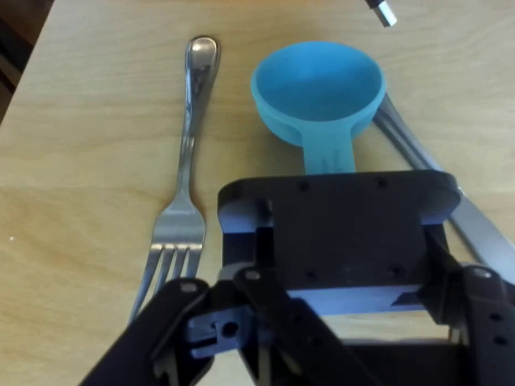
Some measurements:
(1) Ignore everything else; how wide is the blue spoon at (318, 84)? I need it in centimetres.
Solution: About 6.6 centimetres.
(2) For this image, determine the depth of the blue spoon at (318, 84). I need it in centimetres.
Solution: About 23.6 centimetres.
